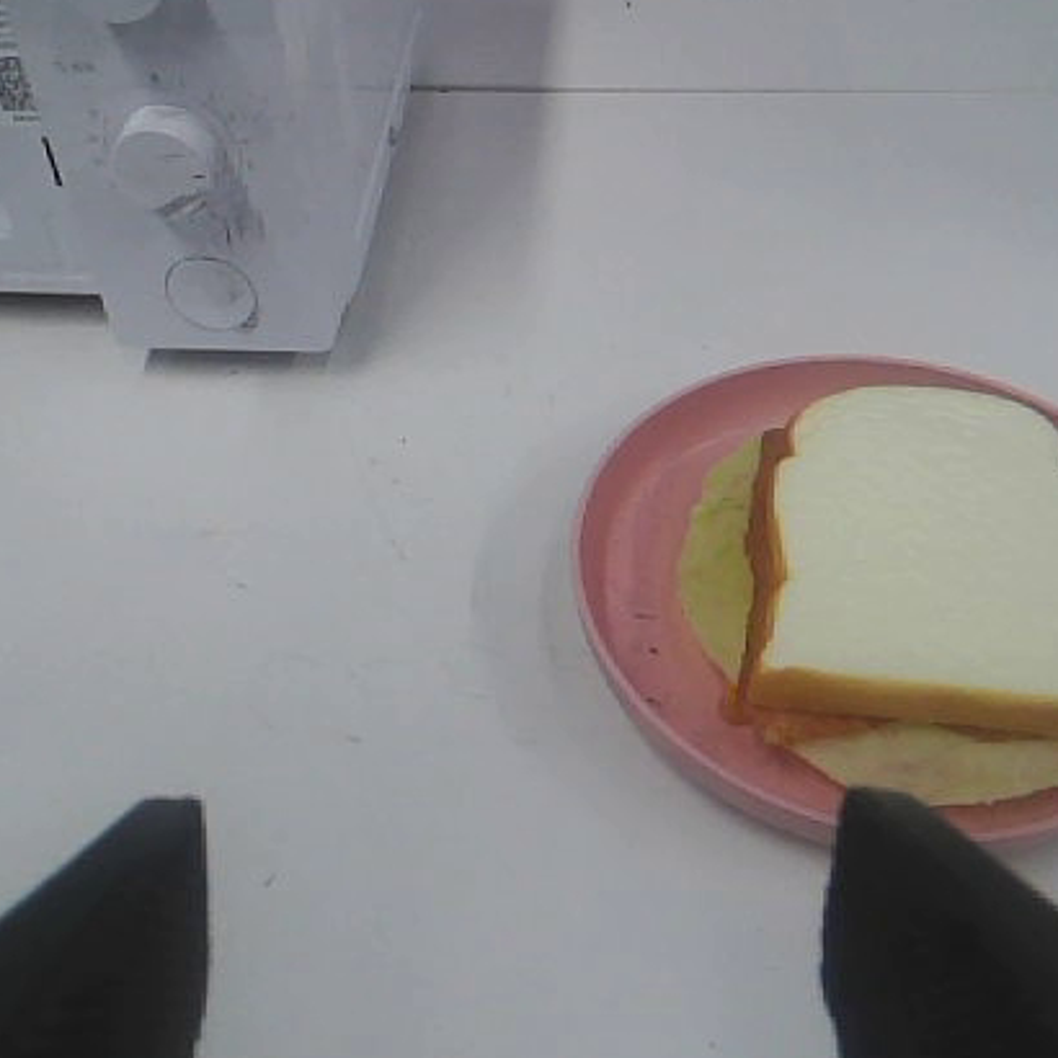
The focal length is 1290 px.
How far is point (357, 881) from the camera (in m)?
0.39
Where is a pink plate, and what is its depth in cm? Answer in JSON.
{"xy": [646, 486], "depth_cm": 47.5}
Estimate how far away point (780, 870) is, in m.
0.39
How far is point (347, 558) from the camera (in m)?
0.48
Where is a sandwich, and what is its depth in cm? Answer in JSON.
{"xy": [896, 581], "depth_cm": 39.7}
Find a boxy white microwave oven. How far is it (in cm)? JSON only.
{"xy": [158, 148], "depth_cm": 44.8}
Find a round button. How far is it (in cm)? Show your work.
Pixel: (215, 298)
Edges: (166, 294), (254, 294)
Size in the image = 254 - 166 = 88 px
Physical size: about 3.5 cm
Distance = focal length * physical size / size in the image = 1290 * 3.5 / 88 = 51.3 cm
